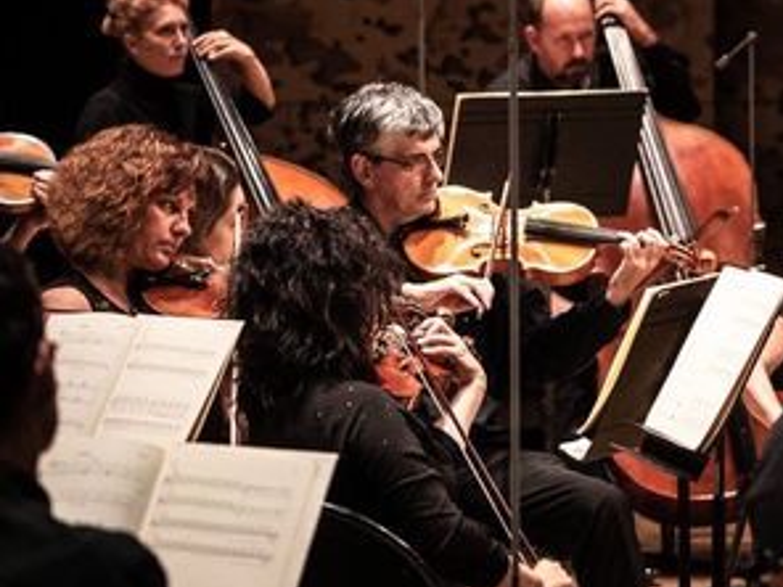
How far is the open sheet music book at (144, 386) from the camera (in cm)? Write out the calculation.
Edge pixels: (47, 324), (239, 336)
True span: about 27.2 cm
Span in pixels = sqrt((239 - 47)^2 + (336 - 324)^2) = 192 px
Focal length: about 4190 px
Distance = focal length * true span / span in pixels = 4190 * 27.2 / 192 = 593.6 cm
